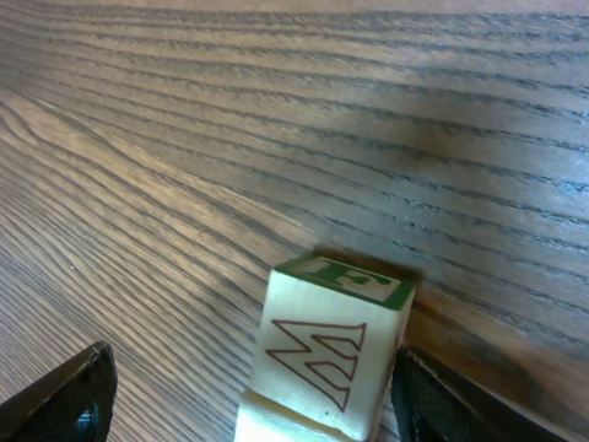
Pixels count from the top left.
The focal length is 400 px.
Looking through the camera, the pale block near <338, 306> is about 8.5 cm away.
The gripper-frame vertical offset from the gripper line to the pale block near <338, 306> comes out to 1.9 cm up.
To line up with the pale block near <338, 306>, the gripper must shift right.
